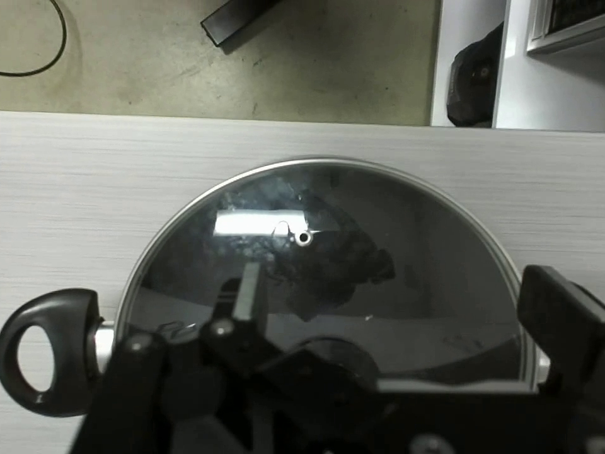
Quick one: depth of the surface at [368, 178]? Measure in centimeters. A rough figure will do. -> 25cm.
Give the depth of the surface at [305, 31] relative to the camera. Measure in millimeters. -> 1211mm.
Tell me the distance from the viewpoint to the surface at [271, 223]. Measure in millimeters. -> 261mm.
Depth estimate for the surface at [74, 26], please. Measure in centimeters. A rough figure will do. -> 120cm.
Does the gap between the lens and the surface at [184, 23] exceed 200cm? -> No.
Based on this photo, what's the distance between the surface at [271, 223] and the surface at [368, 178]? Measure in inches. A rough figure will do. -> 2in.
